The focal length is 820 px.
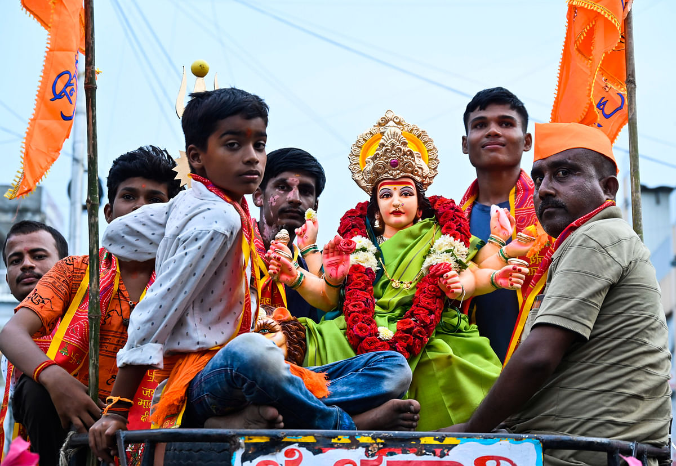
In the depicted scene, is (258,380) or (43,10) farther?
(43,10)

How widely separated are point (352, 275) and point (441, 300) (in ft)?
1.70

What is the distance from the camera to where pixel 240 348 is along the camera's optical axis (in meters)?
2.91

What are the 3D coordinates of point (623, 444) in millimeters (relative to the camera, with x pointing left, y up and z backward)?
(-1010, -749, -2895)

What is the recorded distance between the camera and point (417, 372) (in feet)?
14.0

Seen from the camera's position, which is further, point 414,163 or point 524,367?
point 414,163

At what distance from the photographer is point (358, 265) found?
4.69 meters

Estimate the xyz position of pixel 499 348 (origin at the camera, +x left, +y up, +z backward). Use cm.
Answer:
(-96, -69, -490)

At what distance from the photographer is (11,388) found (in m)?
4.41

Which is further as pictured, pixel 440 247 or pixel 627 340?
pixel 440 247

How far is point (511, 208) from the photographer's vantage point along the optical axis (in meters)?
5.34

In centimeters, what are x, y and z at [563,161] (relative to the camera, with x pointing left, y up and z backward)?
(-103, 33, -374)

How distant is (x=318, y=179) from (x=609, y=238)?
8.98 ft

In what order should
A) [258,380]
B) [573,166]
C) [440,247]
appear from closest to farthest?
[258,380] → [573,166] → [440,247]

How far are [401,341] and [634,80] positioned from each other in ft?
6.11

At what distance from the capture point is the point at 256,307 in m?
3.44

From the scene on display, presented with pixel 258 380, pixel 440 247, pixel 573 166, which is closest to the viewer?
pixel 258 380

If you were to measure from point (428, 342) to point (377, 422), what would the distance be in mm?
1074

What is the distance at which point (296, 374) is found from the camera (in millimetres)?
3238

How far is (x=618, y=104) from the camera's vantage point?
17.1 ft

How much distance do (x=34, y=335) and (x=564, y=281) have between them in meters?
2.65

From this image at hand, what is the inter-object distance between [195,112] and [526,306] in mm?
2257

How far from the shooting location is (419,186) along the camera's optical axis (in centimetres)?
509
